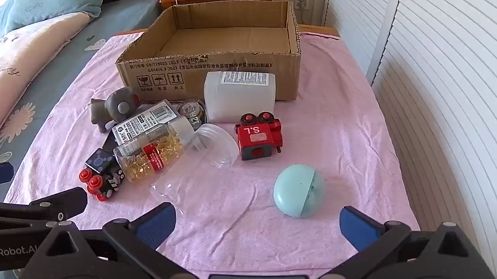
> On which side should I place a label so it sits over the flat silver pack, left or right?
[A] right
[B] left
[B] left
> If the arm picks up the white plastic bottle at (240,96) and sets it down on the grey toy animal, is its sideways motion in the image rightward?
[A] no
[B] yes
[A] no
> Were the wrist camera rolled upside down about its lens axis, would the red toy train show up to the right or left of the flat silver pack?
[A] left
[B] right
[A] left
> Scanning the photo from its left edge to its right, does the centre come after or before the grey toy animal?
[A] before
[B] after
[B] after
